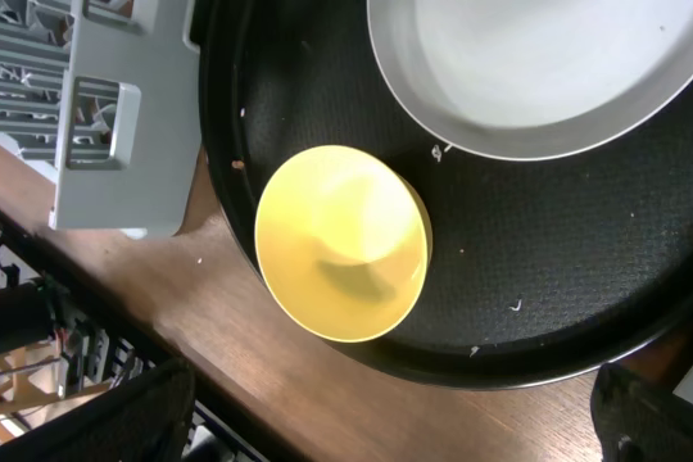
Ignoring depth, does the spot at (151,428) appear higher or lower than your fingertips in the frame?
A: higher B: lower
B
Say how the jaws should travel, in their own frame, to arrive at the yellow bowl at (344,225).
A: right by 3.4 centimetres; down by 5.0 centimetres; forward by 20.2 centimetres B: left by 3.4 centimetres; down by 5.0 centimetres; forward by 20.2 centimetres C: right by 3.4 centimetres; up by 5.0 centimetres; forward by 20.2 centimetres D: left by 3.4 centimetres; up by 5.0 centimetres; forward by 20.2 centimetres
B
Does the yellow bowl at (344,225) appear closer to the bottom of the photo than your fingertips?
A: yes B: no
B
